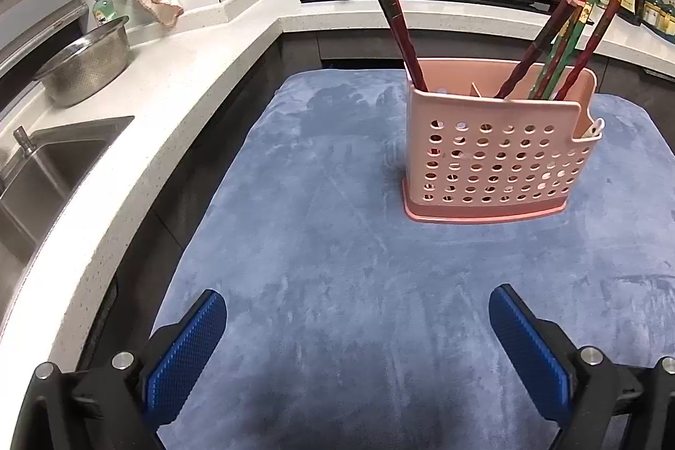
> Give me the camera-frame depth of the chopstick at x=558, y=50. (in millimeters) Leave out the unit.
229
